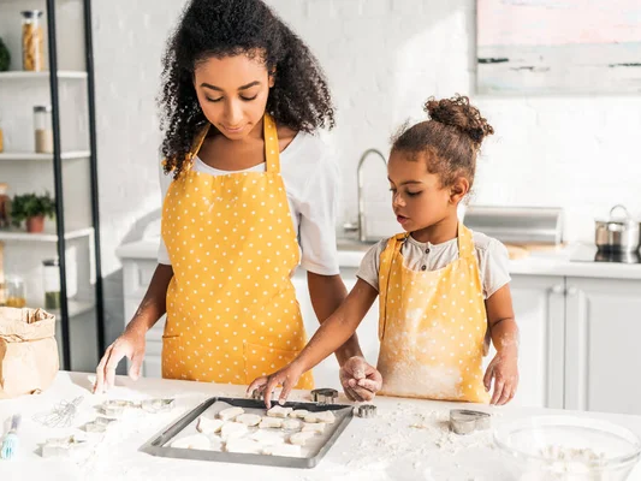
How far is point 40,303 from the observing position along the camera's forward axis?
3.91 m

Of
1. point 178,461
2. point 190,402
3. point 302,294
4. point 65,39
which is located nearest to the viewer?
point 178,461

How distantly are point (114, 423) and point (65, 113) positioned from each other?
2.69 m

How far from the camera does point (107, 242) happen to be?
384 centimetres

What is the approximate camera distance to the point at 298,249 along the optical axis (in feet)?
5.80

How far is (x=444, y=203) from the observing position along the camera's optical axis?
5.28 ft

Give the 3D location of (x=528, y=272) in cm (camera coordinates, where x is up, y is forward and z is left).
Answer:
(-10, 278, -66)

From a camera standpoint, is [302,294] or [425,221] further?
[302,294]

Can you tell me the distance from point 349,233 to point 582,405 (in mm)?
1127

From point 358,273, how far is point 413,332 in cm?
16

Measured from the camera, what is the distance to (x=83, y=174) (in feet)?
12.5

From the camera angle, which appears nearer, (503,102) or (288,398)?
(288,398)

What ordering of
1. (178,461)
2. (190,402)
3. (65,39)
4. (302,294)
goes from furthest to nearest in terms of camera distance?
(65,39), (302,294), (190,402), (178,461)

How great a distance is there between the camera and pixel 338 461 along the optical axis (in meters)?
1.22

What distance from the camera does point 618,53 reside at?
315 cm

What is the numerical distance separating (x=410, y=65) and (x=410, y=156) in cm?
188

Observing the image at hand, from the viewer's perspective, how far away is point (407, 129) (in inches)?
66.4

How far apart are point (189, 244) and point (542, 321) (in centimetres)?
149

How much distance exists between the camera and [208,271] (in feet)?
5.67

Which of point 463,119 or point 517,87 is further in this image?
point 517,87

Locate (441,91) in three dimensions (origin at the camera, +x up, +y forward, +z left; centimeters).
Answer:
(57, 336, -47)

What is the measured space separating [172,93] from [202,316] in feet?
1.56

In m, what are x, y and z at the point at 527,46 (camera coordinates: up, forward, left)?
(0.72, 3.23, -0.77)
